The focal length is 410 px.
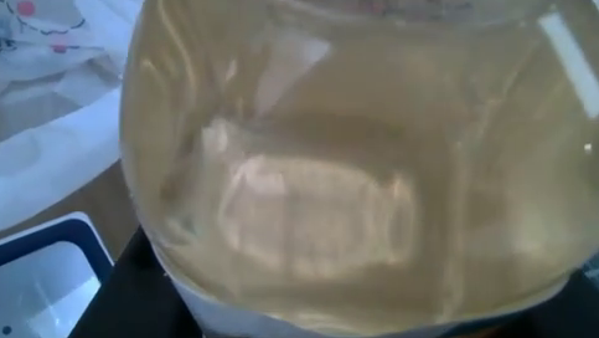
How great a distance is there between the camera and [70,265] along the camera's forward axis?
0.24 m

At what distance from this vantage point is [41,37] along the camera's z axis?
0.35 meters

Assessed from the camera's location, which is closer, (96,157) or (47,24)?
(96,157)

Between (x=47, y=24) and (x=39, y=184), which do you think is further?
(x=47, y=24)

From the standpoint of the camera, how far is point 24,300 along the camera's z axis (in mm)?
219

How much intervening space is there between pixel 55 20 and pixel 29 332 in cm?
27.3

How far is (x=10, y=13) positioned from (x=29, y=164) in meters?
0.17

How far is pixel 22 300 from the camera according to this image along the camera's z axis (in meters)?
0.22

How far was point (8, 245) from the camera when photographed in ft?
0.72

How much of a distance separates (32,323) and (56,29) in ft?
0.87

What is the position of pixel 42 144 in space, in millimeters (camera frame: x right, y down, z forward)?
(-171, -16, 262)

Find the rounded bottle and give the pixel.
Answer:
(387, 191)

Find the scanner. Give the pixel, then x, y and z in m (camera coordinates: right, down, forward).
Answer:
(8,303), at (-0.158, 0.073, 0.212)

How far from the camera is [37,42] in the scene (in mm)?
349

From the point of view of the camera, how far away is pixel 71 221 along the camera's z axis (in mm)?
254

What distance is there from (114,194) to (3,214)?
0.482 feet

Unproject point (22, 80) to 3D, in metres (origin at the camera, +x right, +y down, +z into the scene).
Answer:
(-0.239, -0.077, 0.338)

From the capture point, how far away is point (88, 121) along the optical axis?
0.975 feet
